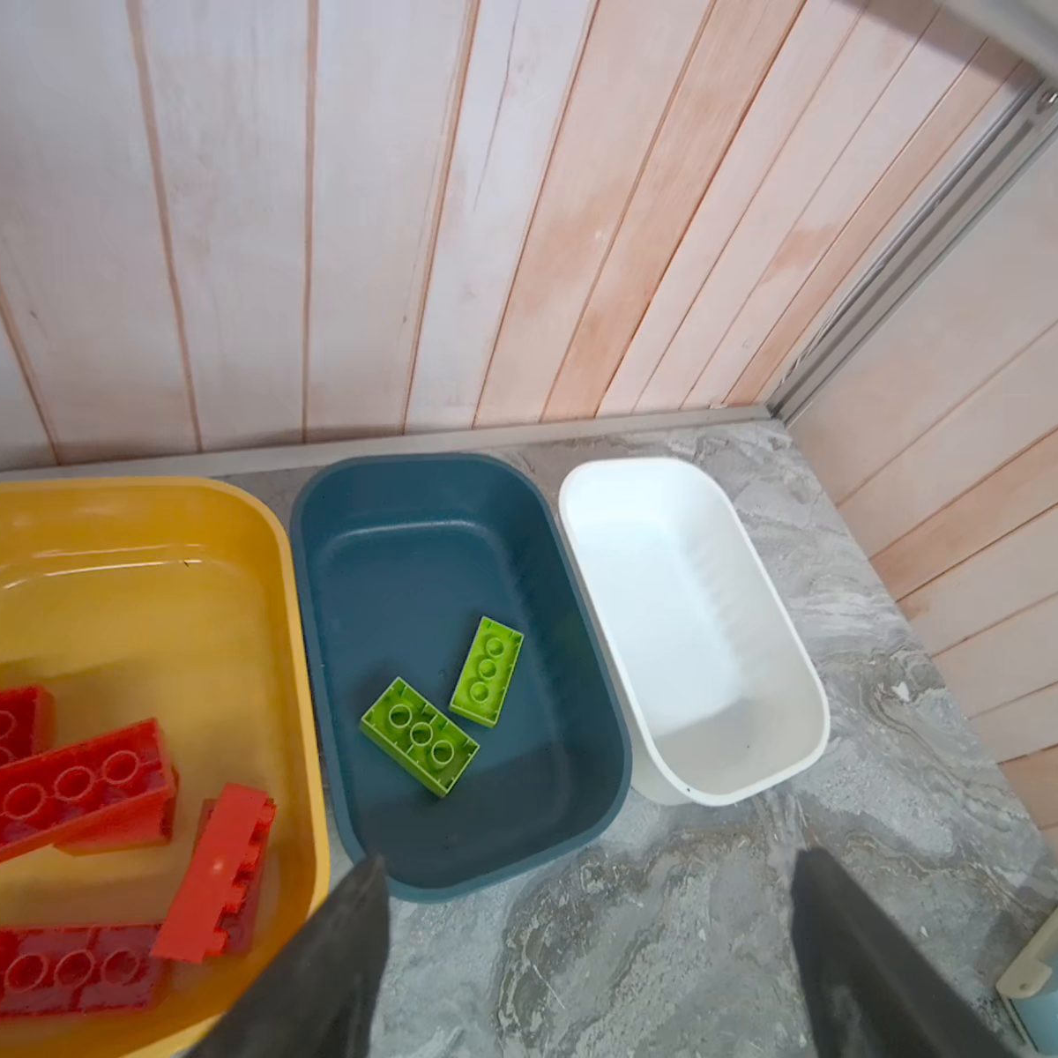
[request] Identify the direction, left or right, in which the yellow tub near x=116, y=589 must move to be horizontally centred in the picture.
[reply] right
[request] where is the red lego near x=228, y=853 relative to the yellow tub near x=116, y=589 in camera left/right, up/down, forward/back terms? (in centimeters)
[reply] 11.1 to the right, 10.0 down, 7.8 back
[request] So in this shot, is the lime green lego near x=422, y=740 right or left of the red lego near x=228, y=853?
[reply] right
